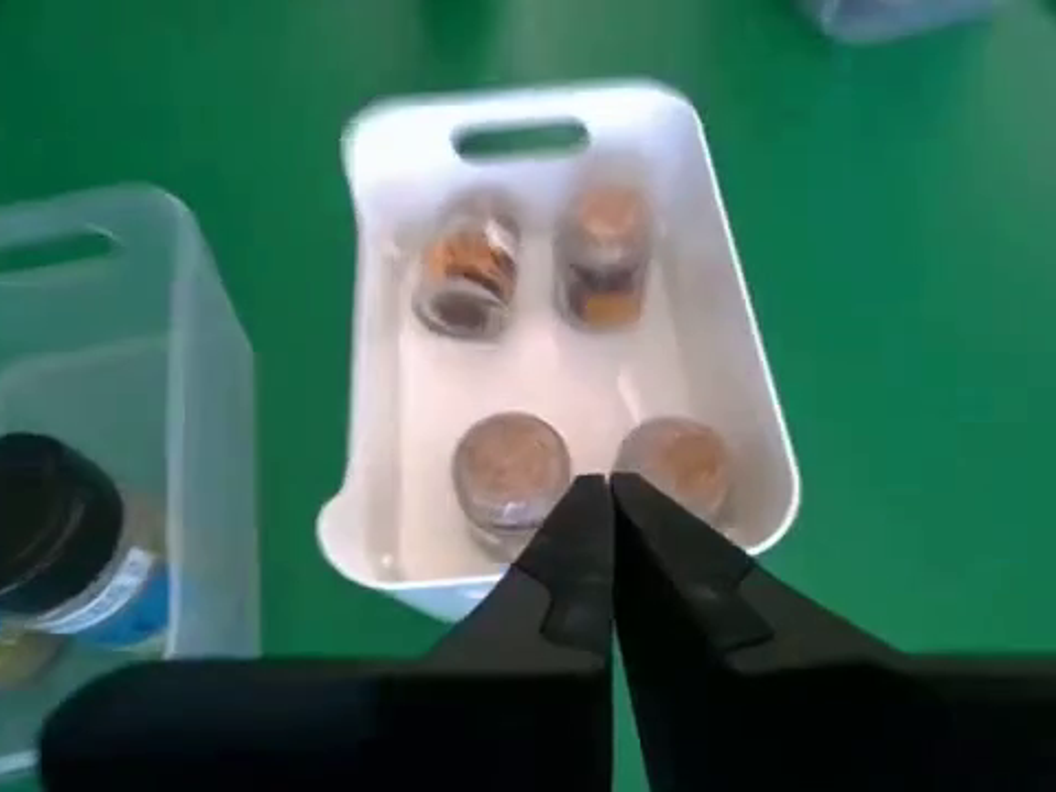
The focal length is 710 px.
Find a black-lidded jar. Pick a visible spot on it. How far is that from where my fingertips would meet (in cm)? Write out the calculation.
Where the fingertips would meet: at (600, 513), depth: about 10.9 cm
Black-lidded jar: at (38, 546), depth: about 17.2 cm
Forward = object depth - fingertip depth = 17.2 - 10.9 = 6.3 cm
Right of the fingertips: about -13.1 cm
Down from the fingertips: about 1.9 cm
Distance = sqrt(forward^2 + right^2 + down^2) = sqrt(6.3^2 + (-13.1)^2 + 1.9^2) = 14.7 cm
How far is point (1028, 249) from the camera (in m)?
0.337
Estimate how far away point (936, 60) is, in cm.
39.6
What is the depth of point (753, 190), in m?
0.357
